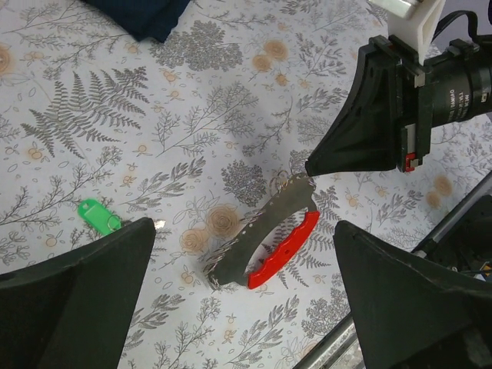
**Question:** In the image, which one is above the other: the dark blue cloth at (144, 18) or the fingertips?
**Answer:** The dark blue cloth at (144, 18)

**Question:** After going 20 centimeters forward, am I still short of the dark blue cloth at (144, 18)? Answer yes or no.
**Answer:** Yes

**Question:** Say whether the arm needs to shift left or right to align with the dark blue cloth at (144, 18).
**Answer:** left

